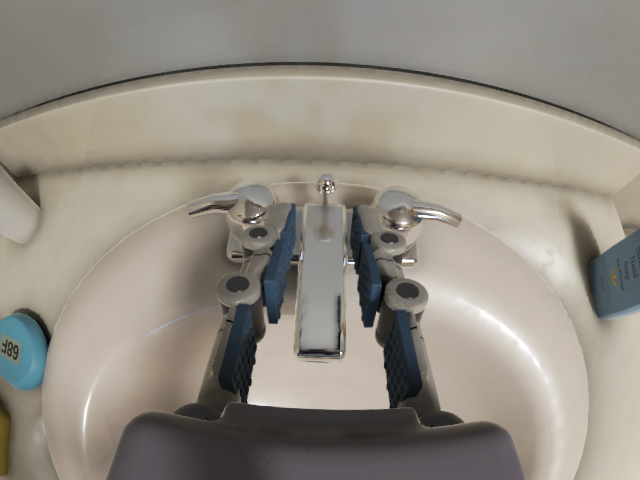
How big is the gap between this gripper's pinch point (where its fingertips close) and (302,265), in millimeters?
70

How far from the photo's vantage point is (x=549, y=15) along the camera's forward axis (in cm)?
14.0

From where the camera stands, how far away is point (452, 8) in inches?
6.28

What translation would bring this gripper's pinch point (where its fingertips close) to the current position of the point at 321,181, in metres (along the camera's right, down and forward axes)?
(-0.001, -0.041, 0.061)

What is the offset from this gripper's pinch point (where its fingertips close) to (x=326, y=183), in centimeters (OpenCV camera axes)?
(0.3, -3.9, 6.1)

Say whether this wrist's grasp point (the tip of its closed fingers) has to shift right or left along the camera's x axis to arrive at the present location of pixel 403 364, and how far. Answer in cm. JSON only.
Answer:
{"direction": "right", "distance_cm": 2.1}

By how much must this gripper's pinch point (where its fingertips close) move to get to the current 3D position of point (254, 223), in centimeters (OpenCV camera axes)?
(-4.5, -1.2, 5.9)

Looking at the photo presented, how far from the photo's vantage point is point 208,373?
73 millimetres

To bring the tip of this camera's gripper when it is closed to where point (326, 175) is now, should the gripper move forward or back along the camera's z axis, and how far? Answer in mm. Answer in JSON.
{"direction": "forward", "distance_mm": 62}

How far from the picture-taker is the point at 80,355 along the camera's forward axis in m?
0.210

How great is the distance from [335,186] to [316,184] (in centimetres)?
1.3

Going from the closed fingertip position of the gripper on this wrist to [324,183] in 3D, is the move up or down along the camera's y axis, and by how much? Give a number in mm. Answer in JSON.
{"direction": "up", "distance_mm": 39}

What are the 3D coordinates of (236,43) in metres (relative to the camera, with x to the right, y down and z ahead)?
(-0.065, -0.154, 0.199)

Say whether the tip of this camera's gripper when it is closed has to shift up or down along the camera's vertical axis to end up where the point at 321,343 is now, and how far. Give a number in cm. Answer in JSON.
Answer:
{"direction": "down", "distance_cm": 6.2}

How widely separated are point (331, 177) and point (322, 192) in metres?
0.012

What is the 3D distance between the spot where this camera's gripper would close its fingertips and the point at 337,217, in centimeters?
9.0

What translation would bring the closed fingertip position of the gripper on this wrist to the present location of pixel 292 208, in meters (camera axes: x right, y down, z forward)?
(-0.015, -0.016, 0.004)

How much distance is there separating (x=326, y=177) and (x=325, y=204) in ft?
0.108

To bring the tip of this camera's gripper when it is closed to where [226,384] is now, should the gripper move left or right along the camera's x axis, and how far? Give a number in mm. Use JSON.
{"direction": "left", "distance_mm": 25}

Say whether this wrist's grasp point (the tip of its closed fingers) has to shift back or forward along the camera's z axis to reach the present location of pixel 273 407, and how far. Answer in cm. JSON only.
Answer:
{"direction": "back", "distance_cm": 8.8}
